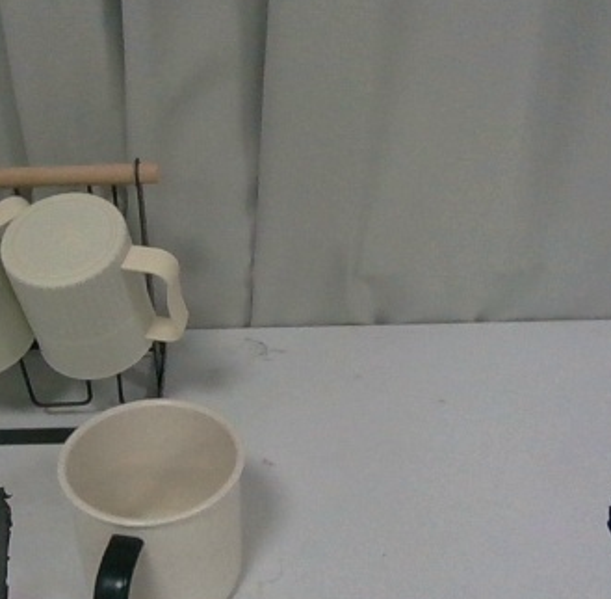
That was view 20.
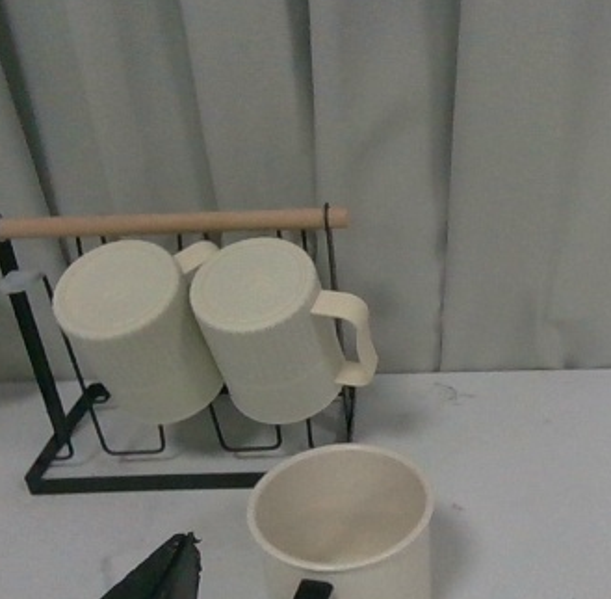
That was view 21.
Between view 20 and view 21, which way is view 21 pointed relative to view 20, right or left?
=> Left.
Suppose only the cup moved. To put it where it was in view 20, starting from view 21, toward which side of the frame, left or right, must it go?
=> Left.
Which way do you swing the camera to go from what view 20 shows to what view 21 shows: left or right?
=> Left.
